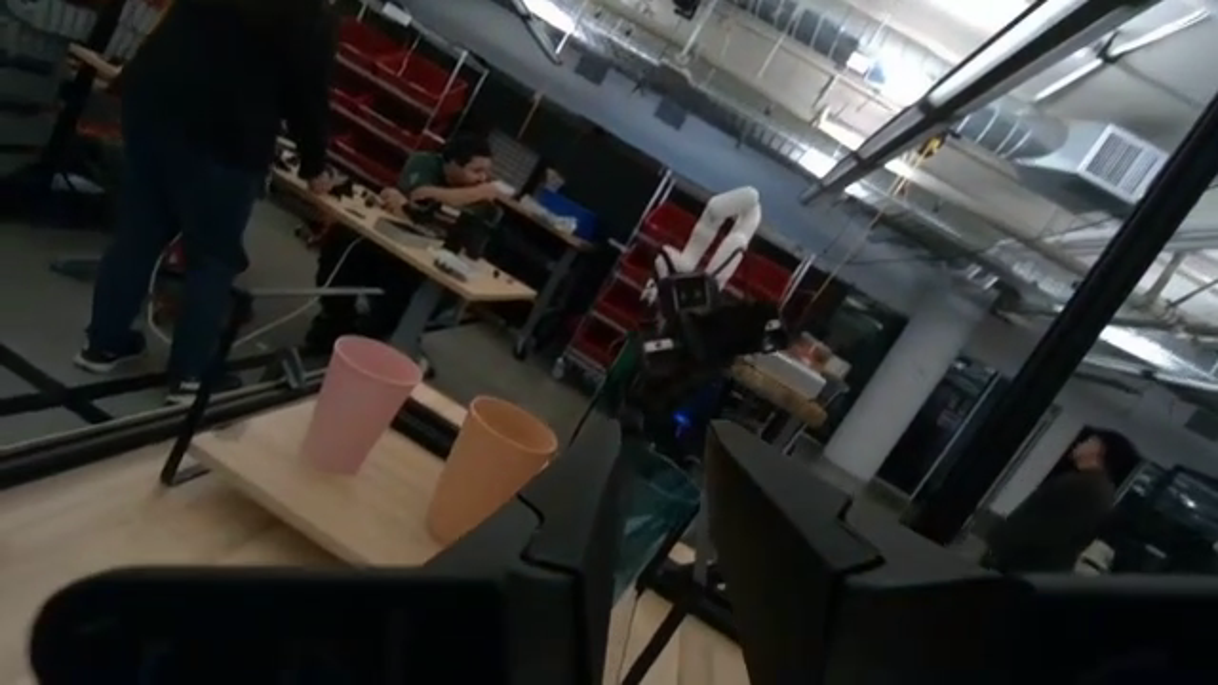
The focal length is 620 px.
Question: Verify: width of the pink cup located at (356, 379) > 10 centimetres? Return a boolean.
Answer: False

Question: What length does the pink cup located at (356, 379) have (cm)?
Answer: 12.5

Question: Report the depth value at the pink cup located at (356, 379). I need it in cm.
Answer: 53.0

